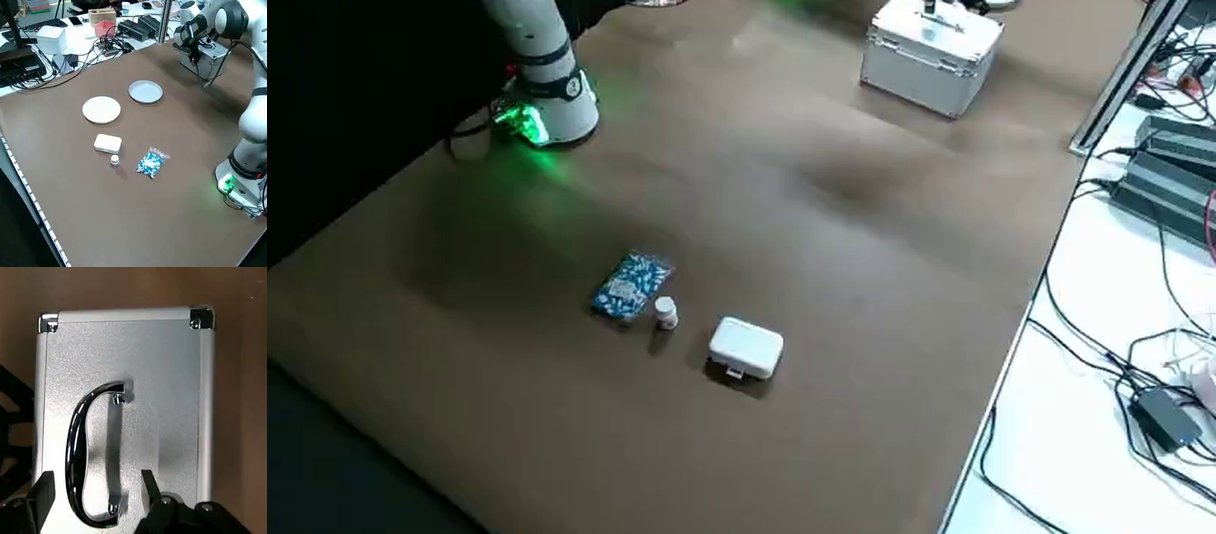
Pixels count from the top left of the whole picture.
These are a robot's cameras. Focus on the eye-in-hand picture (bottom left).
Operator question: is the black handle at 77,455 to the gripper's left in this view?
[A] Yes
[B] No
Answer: [A] Yes
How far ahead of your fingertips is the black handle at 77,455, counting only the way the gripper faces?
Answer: 8 millimeters
